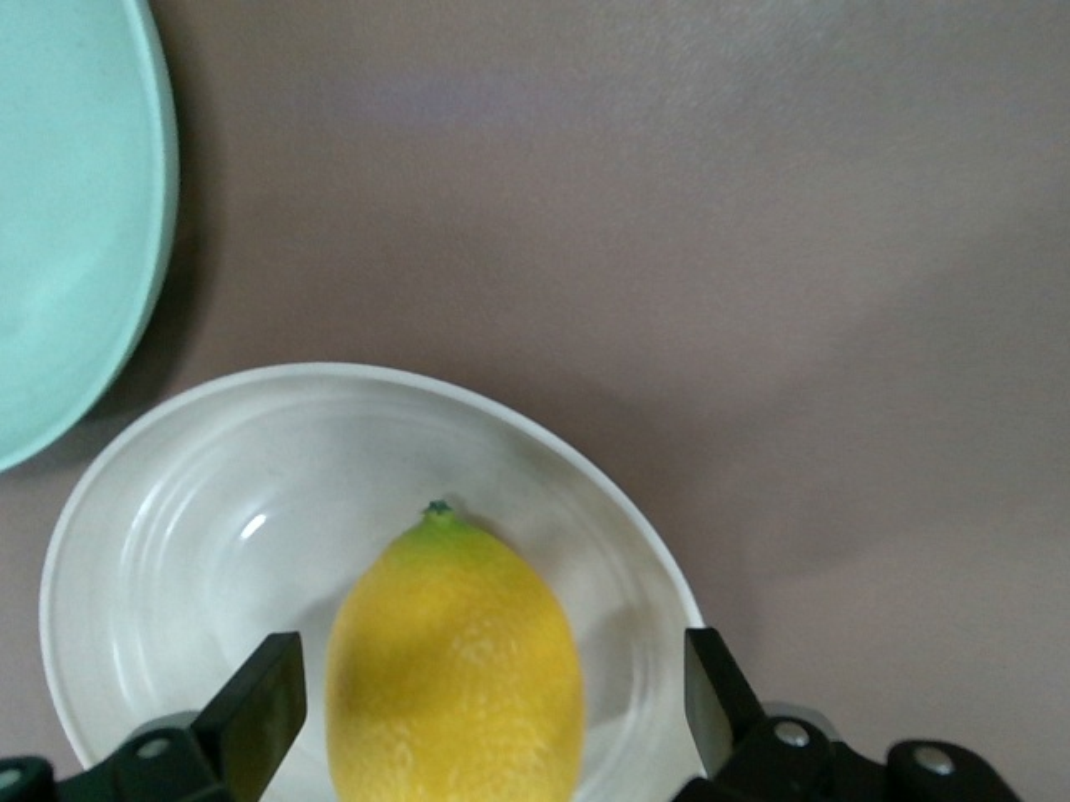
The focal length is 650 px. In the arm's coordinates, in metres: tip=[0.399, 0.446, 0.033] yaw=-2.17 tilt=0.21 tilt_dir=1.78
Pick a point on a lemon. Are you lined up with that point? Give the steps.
Lemon: pixel (455, 660)
Spot straight below the gripper: (496, 639)
Error right in the picture ≈ -0.003 m
Error up in the picture ≈ 0.014 m, after correcting for the viewing angle (in raw pixels, the point is below the landing spot)
Picture right, in the arm's axes = (cos(yaw), sin(yaw)) = (cos(-2.17), sin(-2.17)) = (-0.564, -0.826)
Picture up, in the arm's axes = (-sin(yaw), cos(yaw)) = (0.826, -0.564)
Move = error right · picture right + error up · picture up = -0.003 · (-0.564, -0.826) + 0.014 · (0.826, -0.564) = (0.013, -0.005) m
Target = tip + move = (0.399, 0.446) + (0.013, -0.005) = (0.412, 0.441) m
Distance to move = √(0.013² + (-0.005)²) = 0.014 m
Lined up (within 0.02 m)? 0.014 < 0.02, so yes
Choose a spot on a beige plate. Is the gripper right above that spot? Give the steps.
Beige plate: pixel (169, 553)
Spot straight below the gripper: (496, 639)
Error right in the picture ≈ -0.099 m
Error up in the picture ≈ 0.011 m
Picture right, in the arm's axes = (cos(yaw), sin(yaw)) = (cos(-2.17), sin(-2.17)) = (-0.564, -0.826)
Picture up, in the arm's axes = (-sin(yaw), cos(yaw)) = (0.826, -0.564)
Move = error right · picture right + error up · picture up = -0.099 · (-0.564, -0.826) + 0.011 · (0.826, -0.564) = (0.065, 0.076) m
Target = tip + move = (0.399, 0.446) + (0.065, 0.076) = (0.464, 0.522) m
Distance to move = √(0.065² + 0.076²) = 0.100 m
Lined up (within 0.02 m)? 0.100 ≥ 0.02, so no
